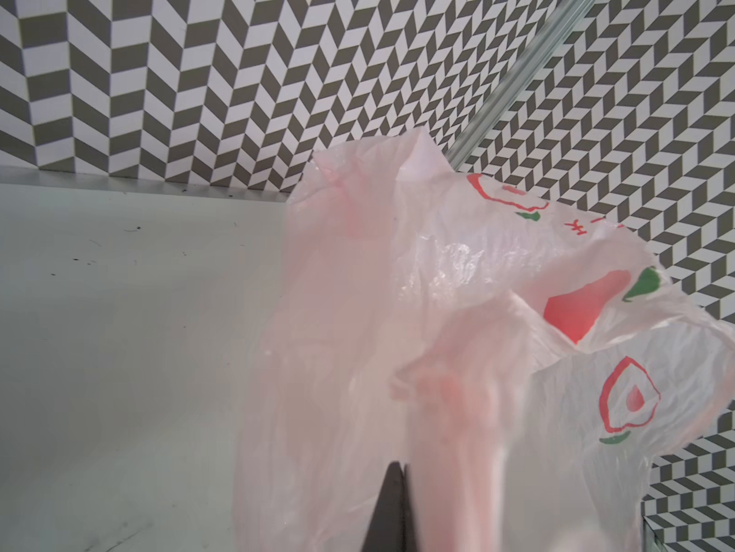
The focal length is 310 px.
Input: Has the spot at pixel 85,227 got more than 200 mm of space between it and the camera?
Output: Yep
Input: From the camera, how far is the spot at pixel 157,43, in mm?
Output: 286 mm
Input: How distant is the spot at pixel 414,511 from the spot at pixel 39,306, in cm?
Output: 30.5 cm
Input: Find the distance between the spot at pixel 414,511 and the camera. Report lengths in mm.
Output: 72 mm
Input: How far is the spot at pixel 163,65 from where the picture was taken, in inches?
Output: 11.8 in
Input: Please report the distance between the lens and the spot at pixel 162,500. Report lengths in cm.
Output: 21.4 cm
